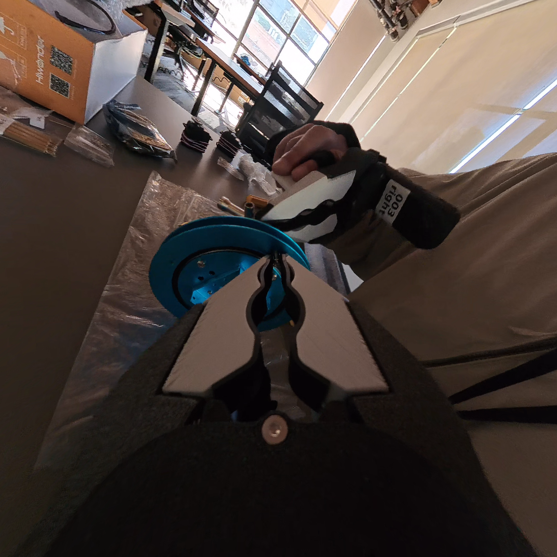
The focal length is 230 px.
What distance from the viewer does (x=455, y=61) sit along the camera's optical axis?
2796 mm

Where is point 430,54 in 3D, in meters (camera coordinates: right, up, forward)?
(2.149, 3.157, 3.301)

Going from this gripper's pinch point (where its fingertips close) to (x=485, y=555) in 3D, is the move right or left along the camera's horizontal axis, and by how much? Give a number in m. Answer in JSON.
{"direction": "right", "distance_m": 0.032}

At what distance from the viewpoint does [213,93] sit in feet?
12.647

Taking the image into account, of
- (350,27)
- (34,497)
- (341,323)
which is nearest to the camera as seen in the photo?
(341,323)

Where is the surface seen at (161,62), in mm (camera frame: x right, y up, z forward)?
(-1597, 2953, 3195)

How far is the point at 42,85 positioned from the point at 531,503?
1.882ft

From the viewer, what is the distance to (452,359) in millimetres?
251

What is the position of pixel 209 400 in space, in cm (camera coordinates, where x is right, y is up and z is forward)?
(-1.8, -3.2, 6.2)

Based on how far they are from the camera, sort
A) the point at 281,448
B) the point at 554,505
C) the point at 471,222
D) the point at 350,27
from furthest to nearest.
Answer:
the point at 350,27
the point at 471,222
the point at 554,505
the point at 281,448

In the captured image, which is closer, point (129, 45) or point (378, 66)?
point (129, 45)

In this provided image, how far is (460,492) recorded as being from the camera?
0.046m

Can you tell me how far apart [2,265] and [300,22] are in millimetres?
6390

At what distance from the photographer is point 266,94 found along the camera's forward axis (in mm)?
1839

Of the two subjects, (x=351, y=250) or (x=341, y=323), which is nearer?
(x=341, y=323)

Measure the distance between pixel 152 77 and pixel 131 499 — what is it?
9.611ft

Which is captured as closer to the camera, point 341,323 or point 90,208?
point 341,323

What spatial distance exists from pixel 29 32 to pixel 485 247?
1.705 feet

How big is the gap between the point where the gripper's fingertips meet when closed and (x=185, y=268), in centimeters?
6.2

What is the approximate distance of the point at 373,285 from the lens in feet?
1.244

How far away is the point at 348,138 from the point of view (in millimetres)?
249

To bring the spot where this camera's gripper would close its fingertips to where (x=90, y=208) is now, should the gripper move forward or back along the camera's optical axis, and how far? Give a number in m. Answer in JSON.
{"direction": "forward", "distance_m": 0.067}

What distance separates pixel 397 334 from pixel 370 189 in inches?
7.38

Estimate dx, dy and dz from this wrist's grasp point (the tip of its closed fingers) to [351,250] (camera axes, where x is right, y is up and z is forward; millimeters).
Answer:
(131, 35, 266)

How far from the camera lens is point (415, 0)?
3.817 m

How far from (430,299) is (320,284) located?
0.259 meters

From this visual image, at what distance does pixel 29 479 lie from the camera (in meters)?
0.108
